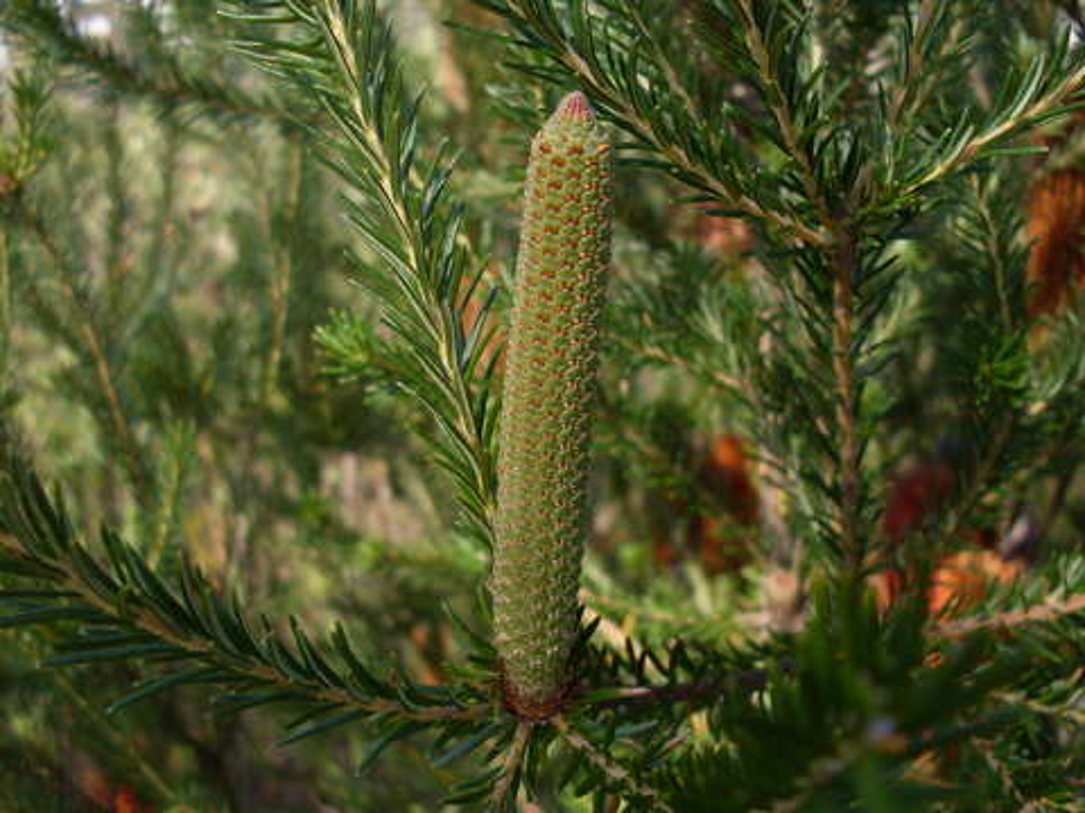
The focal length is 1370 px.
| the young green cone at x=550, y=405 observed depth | 11 in |
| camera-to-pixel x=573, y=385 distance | 11 in |
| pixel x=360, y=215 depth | 13 in |
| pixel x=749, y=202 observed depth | 13 in |
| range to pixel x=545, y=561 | 12 in |
